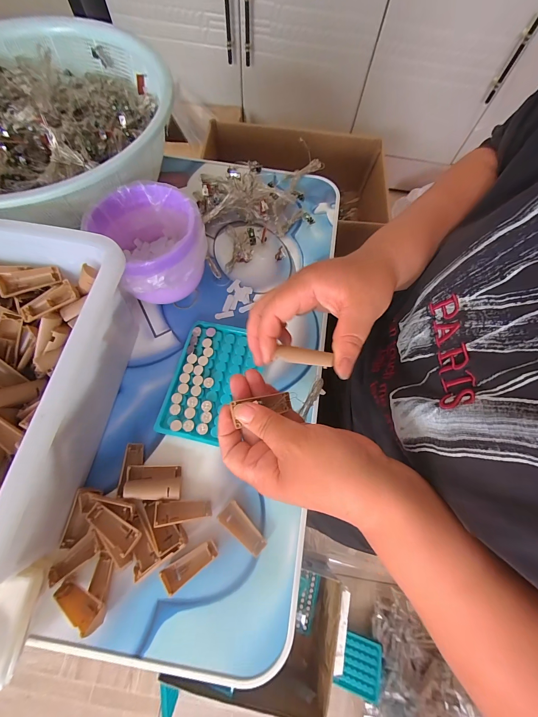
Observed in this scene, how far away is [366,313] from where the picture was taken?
0.698 feet

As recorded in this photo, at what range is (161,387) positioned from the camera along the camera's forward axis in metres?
0.32

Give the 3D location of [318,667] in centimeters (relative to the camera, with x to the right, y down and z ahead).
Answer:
(10.3, 64.2, 59.4)

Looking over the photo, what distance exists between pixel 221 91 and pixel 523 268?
1.13 m

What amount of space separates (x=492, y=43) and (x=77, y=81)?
104.1cm

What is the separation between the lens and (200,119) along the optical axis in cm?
96.1

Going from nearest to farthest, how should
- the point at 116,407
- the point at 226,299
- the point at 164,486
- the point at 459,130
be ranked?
1. the point at 164,486
2. the point at 116,407
3. the point at 226,299
4. the point at 459,130

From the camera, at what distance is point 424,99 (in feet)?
2.92

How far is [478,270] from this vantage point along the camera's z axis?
0.19 m

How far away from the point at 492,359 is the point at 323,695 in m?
0.73

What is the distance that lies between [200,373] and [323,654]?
693 millimetres

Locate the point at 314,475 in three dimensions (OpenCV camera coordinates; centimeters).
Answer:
(2.8, 7.2, 17.6)

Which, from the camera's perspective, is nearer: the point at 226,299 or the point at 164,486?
the point at 164,486

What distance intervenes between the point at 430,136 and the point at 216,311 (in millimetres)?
1136

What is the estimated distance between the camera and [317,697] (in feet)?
1.81

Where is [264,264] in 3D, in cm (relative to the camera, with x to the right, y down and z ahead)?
(-0.6, -12.4, 37.4)

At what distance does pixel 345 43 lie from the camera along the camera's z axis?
85.8cm

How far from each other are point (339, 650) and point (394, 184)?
1440 millimetres

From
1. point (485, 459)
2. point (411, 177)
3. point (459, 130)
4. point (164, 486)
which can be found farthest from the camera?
point (411, 177)

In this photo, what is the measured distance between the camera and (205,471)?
286 mm

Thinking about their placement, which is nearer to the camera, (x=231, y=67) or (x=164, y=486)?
(x=164, y=486)

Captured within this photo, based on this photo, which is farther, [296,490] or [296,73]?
[296,73]

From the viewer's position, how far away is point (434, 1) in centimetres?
68.2
